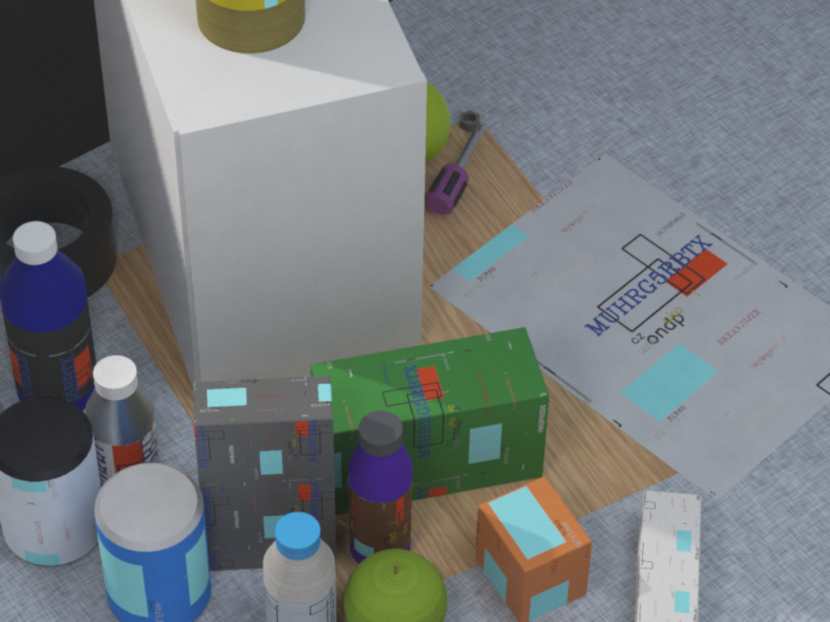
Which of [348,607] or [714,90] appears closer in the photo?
[348,607]

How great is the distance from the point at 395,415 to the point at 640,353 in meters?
0.292

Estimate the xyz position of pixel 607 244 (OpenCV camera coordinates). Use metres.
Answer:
(0.155, -0.053, 1.961)

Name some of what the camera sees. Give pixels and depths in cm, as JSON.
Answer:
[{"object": "nut", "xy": [468, 117], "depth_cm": 204.9}]

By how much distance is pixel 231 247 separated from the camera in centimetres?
172.9

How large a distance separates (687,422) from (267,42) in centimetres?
44.2

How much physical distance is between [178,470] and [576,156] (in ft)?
1.705

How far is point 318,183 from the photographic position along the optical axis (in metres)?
1.708

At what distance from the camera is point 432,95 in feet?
6.480

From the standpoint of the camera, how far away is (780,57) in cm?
210.8

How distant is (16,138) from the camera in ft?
7.307

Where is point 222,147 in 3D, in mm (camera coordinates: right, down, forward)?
(-131, -111, 1652)

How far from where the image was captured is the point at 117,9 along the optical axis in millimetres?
1772

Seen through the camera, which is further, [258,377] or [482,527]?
[258,377]

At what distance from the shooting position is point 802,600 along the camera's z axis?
1.739 m

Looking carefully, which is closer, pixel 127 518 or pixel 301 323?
pixel 127 518

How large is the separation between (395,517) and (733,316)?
1.195 feet

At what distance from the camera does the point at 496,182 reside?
6.578 ft
